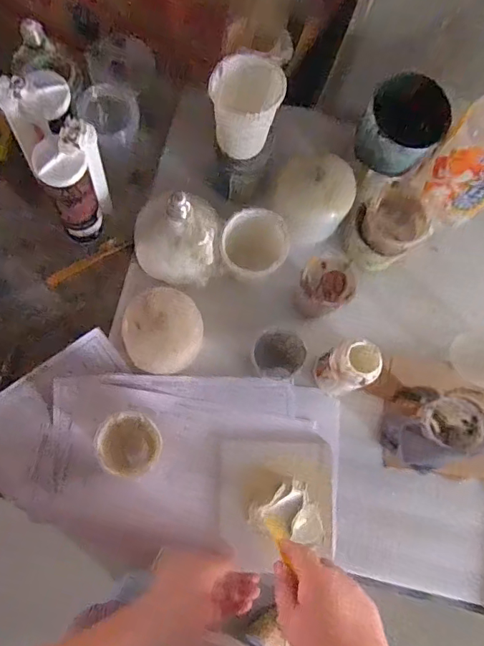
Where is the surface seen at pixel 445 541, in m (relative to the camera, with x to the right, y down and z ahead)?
(0.242, 0.265, 0.564)

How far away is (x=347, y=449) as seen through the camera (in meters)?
0.588

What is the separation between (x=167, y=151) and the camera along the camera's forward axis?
649 mm

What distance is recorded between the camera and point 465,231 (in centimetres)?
67.7

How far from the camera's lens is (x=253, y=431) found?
1.872ft

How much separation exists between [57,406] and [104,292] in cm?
15.9

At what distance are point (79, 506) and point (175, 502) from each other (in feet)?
0.377

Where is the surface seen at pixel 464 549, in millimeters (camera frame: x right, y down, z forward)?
(261, 272, 560)

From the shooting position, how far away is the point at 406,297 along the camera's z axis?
64.8cm

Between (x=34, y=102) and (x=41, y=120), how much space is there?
0.018 m

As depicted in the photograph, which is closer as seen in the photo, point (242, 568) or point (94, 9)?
point (242, 568)

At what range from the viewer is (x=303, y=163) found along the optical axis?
0.570m

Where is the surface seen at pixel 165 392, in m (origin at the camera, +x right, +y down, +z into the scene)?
(-0.096, 0.088, 0.559)

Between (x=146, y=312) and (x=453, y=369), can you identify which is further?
(x=453, y=369)

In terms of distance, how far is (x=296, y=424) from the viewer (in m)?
0.576

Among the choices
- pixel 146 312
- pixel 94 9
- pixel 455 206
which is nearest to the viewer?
pixel 146 312

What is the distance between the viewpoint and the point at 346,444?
589 millimetres

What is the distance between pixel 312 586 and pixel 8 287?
0.497m

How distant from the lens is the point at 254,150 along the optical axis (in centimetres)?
57.1

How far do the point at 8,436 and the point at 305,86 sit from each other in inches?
25.35

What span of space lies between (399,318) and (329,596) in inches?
14.10

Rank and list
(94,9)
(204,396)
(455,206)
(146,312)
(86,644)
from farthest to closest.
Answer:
(94,9) > (455,206) > (204,396) > (146,312) > (86,644)

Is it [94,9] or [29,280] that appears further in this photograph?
[94,9]
